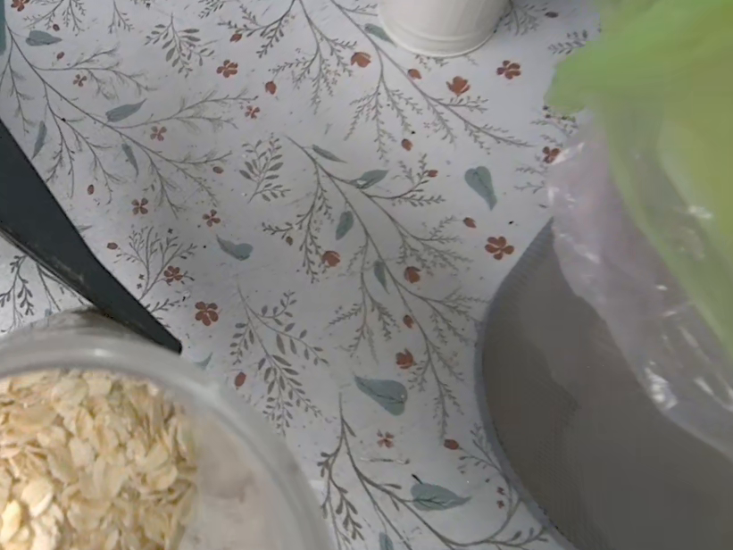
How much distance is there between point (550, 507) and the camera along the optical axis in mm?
379

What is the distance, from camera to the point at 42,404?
12.0 centimetres

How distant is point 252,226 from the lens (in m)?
0.432

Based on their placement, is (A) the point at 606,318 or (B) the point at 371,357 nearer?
(A) the point at 606,318

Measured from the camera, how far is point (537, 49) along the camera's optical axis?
52.9 centimetres

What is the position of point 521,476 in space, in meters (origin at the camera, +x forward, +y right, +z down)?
(0.387, 0.077, 0.103)

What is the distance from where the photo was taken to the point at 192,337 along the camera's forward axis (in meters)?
0.393

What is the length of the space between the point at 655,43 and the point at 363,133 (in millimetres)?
296

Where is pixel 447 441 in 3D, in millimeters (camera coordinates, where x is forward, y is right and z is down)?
(405, 42, 93)

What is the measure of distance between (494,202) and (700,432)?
27.2 centimetres

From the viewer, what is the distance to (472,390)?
420 mm

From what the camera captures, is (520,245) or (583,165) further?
(520,245)

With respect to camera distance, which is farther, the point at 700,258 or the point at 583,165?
the point at 583,165

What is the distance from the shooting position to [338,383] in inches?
15.91

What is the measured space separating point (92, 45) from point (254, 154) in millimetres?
174

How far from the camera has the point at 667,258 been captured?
20.0cm

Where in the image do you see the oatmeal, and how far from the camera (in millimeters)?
(72,490), 115 millimeters

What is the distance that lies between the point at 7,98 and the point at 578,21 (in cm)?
45.9
